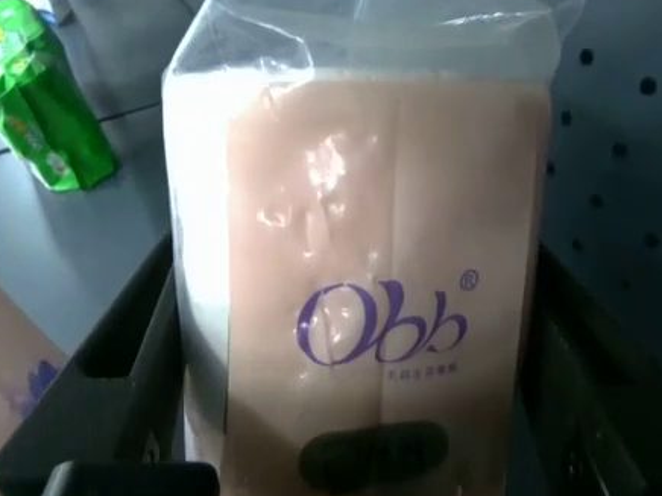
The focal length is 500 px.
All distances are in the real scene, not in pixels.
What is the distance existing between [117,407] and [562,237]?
0.764ft

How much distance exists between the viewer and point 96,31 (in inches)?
26.52

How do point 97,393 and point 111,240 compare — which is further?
point 111,240

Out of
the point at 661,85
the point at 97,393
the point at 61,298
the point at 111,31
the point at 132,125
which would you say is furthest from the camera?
the point at 111,31

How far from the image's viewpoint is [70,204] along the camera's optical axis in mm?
426

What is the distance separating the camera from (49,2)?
669mm

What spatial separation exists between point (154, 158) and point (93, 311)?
0.603 ft

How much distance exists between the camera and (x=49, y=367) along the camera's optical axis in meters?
0.20

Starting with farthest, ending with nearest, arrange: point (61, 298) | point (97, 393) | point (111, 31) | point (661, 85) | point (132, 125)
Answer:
1. point (111, 31)
2. point (132, 125)
3. point (61, 298)
4. point (661, 85)
5. point (97, 393)

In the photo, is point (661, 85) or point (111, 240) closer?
point (661, 85)

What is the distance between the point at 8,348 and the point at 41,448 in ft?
0.42

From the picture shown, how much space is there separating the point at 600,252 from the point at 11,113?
420 mm

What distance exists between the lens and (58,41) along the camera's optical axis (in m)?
0.46

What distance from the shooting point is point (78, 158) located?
0.43m

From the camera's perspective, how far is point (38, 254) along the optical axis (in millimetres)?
384

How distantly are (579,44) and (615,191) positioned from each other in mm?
66

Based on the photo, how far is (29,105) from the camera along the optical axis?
38.1 cm

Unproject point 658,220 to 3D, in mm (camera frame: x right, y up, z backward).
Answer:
(135, 11, -209)

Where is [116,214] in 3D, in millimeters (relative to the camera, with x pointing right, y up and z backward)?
(-185, 29, -415)

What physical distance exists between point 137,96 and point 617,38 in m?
0.49

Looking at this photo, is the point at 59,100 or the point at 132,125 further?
the point at 132,125

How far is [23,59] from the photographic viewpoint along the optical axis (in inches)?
15.65

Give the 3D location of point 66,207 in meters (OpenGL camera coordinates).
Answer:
(-0.234, 0.036, -0.423)
